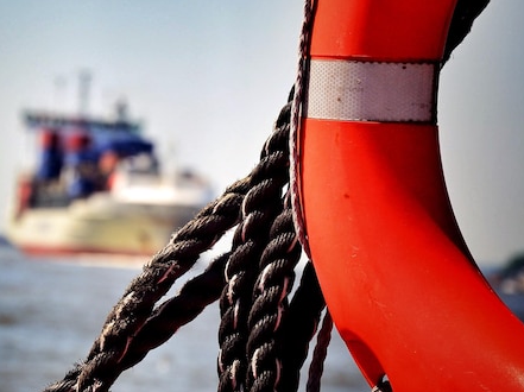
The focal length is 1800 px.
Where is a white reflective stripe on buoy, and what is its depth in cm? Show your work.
Location: (372, 90)
Opposite edges: (308, 89), (436, 93)
Size in the image = √((436 − 308)² + (93 − 89)²) = 128 px
Real size ≈ 14.0 cm
Depth = focal length × real size / size in the image = 1800 × 14.0 / 128 = 196.9 cm
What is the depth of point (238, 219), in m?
1.976
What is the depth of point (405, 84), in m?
1.959
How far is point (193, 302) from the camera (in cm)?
197.8
